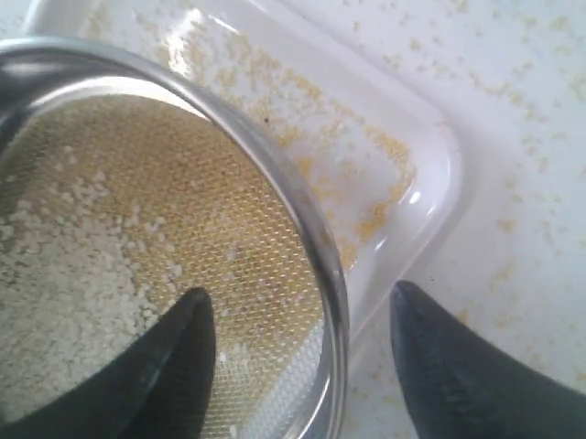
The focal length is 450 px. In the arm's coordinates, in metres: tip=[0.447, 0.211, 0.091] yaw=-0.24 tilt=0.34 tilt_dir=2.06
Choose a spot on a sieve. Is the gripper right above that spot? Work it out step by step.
Sieve: pixel (74, 91)
Spot straight below the gripper: (329, 268)
Gap right in the image ≈ -0.104 m
Gap up in the image ≈ 0.069 m
Image right, in the arm's axes = (cos(yaw), sin(yaw)) = (cos(-0.24), sin(-0.24)) = (0.971, -0.238)
Image up, in the arm's axes = (-sin(yaw), cos(yaw)) = (0.238, 0.971)
Move = gap right × image right + gap up × image up = -0.104 × (0.971, -0.238) + 0.069 × (0.238, 0.971) = (-0.085, 0.092) m
Target = tip + move = (0.447, 0.211) + (-0.085, 0.092) = (0.362, 0.303) m
Distance to move = √((-0.085)² + 0.092²) = 0.125 m
Lined up (within 0.02 m)? 0.125 ≥ 0.02, so no
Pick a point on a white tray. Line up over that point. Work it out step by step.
White tray: pixel (306, 82)
Spot straight below the gripper: (329, 268)
Gap right in the image ≈ -0.012 m
Gap up in the image ≈ 0.074 m
Image right, in the arm's axes = (cos(yaw), sin(yaw)) = (cos(-0.24), sin(-0.24)) = (0.971, -0.238)
Image up, in the arm's axes = (-sin(yaw), cos(yaw)) = (0.238, 0.971)
Move = gap right × image right + gap up × image up = -0.012 × (0.971, -0.238) + 0.074 × (0.238, 0.971) = (0.006, 0.075) m
Target = tip + move = (0.447, 0.211) + (0.006, 0.075) = (0.453, 0.286) m
Distance to move = √(0.006² + 0.075²) = 0.075 m
Lined up already (within 0.02 m)? 0.075 ≥ 0.02, so no
